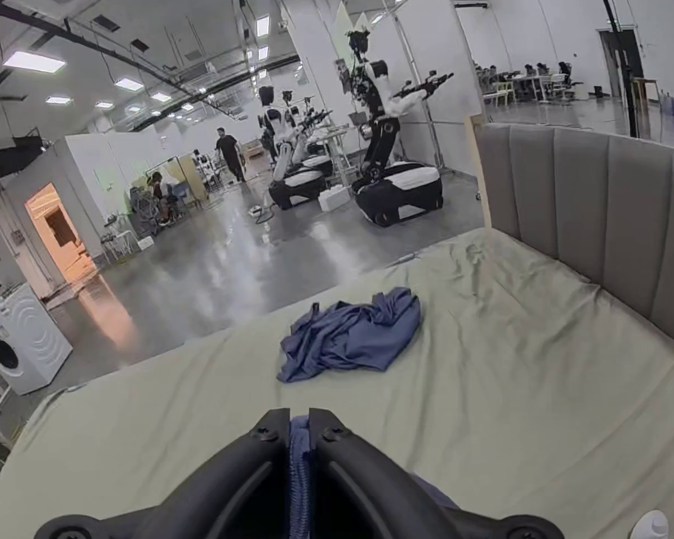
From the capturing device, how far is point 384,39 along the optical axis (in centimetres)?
290.3

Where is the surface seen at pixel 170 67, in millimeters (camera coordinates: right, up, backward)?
(-3883, 5050, -6001)

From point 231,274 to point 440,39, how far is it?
8.922 feet

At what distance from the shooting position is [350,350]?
2.198 ft

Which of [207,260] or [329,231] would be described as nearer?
[329,231]

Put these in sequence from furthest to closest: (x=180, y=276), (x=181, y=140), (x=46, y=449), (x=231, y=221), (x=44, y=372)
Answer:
1. (x=181, y=140)
2. (x=231, y=221)
3. (x=180, y=276)
4. (x=44, y=372)
5. (x=46, y=449)

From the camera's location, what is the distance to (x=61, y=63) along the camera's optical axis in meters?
2.657

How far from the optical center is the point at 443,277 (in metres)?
0.863

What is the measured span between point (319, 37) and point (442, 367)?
609.3cm

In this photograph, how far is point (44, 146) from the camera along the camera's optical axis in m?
4.550

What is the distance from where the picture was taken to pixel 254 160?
6.654 metres

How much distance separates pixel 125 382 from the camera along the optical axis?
2.801ft

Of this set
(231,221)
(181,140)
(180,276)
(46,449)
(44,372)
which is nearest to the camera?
(46,449)

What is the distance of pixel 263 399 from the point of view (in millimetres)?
655

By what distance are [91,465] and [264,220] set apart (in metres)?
3.526

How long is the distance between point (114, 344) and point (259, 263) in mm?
1493

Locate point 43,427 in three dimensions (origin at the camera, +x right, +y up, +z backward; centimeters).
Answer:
(-106.2, -58.0, -71.1)

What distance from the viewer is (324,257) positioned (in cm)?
237.1

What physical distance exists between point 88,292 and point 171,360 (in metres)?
4.826

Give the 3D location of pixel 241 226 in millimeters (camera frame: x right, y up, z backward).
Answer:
(-1232, 562, -3959)

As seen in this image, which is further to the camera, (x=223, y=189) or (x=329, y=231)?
(x=223, y=189)

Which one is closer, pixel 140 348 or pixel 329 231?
pixel 140 348

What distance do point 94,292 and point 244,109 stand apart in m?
5.095
